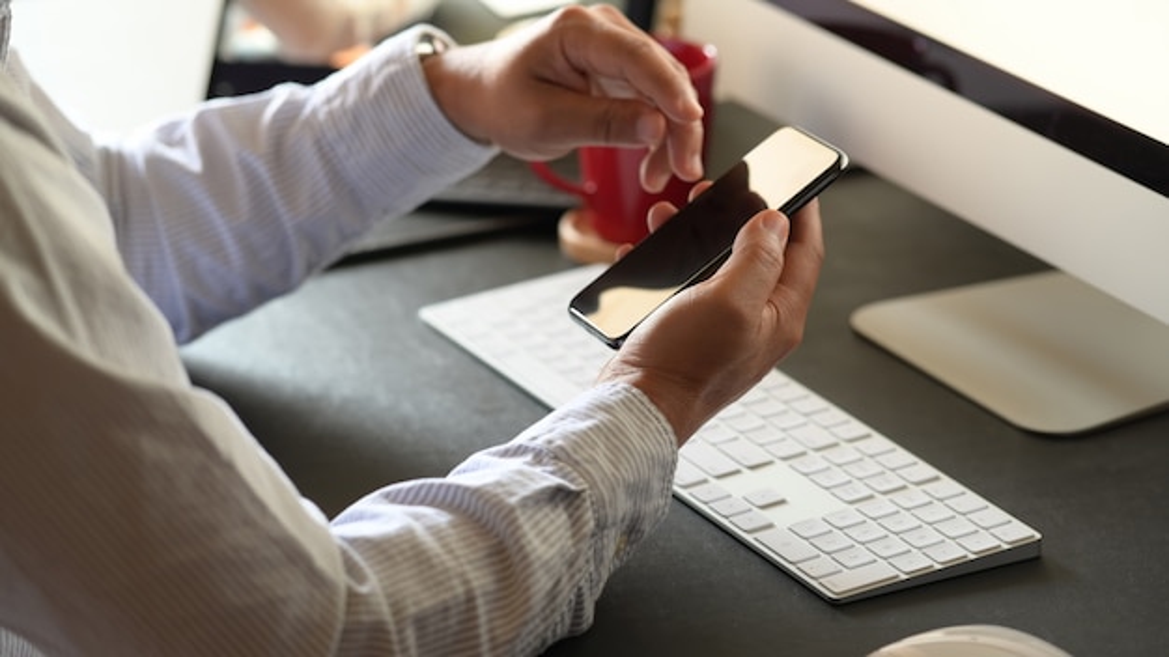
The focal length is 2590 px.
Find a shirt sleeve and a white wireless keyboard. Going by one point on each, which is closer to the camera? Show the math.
Shirt sleeve: pixel (273, 181), depth ~ 137.5 cm
White wireless keyboard: pixel (768, 458), depth ~ 122.7 cm
Comparison: 122.7 < 137.5
Closer to the camera: white wireless keyboard
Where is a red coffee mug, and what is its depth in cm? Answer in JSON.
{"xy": [624, 165], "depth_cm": 145.6}
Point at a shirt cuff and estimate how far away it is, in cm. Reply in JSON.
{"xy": [394, 125], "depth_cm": 136.4}
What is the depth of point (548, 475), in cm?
107.3
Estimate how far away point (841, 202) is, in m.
1.548
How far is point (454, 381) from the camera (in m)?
1.318
